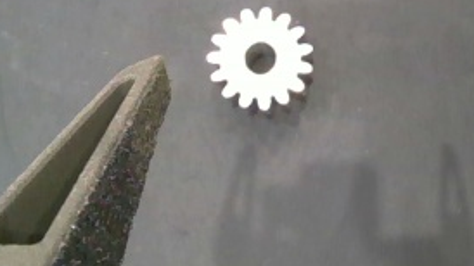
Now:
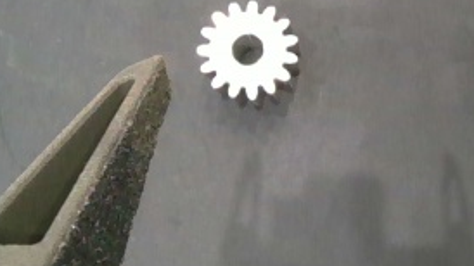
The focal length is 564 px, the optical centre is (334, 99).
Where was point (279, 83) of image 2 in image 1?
[292, 94]
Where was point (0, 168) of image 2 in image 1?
[3, 174]
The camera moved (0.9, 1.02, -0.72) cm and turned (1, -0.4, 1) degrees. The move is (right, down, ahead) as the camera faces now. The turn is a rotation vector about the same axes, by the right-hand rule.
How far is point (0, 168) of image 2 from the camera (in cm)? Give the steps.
In image 1: (3, 174)
Lens distortion: small
Without the rotation = (3, 174) rotated by (-1, 0.4, -1) degrees = (9, 189)
Parallax in y = 189 - 168 = 21 px
Pixels from centre = 189 - 99 = 90 px
Depth = (focal length · move down - pixels from centre · move ahead) / parallax = (564 · 1.02 - 90 · (-0.72)) / 21 = (575.28 - (-64.8)) / 21 = 640.08 / 21 = 30.5 cm
